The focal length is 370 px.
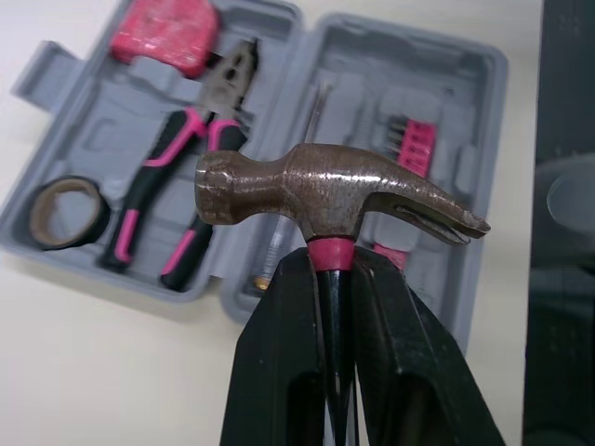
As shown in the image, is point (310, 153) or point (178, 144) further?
point (178, 144)

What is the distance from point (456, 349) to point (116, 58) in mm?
258

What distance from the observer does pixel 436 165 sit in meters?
0.204

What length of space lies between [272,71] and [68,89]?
12.2 cm

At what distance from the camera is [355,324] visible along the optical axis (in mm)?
82

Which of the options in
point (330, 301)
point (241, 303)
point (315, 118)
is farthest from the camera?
point (315, 118)

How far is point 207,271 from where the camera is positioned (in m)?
0.186

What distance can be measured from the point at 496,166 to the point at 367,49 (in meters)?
0.109

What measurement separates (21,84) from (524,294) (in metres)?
0.309

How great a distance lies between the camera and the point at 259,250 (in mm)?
188

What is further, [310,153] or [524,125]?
[524,125]

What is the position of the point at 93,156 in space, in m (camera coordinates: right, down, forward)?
(-0.120, -0.041, 0.216)

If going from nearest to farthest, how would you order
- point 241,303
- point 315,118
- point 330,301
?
point 330,301
point 241,303
point 315,118

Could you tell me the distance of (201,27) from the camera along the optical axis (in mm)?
230

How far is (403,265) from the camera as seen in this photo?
7.34 inches

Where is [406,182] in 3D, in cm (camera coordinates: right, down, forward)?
(2.8, -1.1, 9.2)

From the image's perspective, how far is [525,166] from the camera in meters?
0.218

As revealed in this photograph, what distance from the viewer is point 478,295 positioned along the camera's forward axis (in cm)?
19.8

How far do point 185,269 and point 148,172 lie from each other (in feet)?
0.199

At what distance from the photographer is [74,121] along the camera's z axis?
0.700ft

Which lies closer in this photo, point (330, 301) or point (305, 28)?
point (330, 301)

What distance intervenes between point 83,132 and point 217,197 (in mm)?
167

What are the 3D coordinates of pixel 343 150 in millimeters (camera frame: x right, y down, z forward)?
(12, -20, 98)
